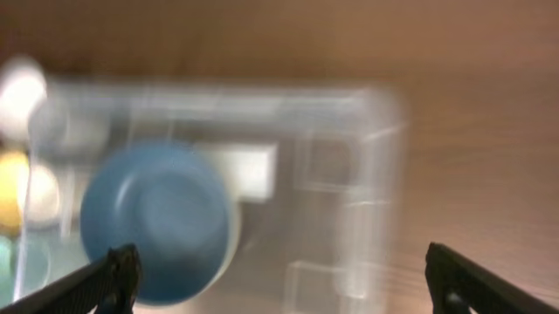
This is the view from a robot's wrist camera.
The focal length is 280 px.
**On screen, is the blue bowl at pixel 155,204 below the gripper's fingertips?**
No.

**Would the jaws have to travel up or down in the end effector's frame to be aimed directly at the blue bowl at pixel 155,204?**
You'd move down.

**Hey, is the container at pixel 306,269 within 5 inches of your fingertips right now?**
no

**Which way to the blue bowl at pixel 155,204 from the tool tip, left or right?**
Left, that's it.

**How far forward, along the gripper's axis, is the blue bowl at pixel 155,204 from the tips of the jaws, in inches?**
The blue bowl at pixel 155,204 is 10.2 inches ahead.

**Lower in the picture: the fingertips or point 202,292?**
Point 202,292 is lower in the picture.

